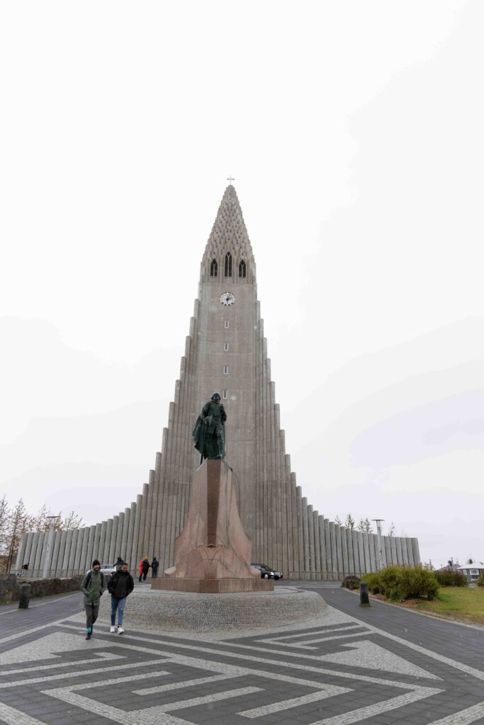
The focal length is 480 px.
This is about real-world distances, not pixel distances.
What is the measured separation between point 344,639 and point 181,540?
6896mm

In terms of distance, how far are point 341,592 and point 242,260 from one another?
34148mm

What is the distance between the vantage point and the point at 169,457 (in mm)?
40094

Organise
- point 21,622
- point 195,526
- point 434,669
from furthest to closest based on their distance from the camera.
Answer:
point 195,526 → point 21,622 → point 434,669

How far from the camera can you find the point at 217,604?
33.0ft

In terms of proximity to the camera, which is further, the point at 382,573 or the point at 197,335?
the point at 197,335

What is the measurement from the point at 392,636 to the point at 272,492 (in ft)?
99.9

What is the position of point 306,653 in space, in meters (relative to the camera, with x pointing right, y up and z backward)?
(1.03, -4.64, -7.71)

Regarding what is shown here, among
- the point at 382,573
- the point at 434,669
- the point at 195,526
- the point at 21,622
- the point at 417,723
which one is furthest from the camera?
the point at 382,573

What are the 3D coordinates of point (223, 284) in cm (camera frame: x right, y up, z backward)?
(-183, 771, -4803)

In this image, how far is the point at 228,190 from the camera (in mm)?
53938

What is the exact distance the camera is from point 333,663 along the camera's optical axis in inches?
272

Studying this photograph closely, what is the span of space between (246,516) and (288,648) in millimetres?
32554

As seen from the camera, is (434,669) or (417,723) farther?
(434,669)

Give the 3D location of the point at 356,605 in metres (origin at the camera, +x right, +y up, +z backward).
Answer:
(3.87, -8.21, -16.30)

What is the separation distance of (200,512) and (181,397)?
94.2 feet

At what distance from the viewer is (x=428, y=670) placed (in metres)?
6.64

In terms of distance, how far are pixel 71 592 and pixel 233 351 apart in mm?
25351

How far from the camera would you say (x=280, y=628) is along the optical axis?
10.5m

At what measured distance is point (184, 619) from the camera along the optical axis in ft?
32.4

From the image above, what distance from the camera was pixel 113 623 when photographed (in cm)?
967

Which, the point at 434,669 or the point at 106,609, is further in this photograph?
the point at 106,609

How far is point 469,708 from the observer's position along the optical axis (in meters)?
4.90
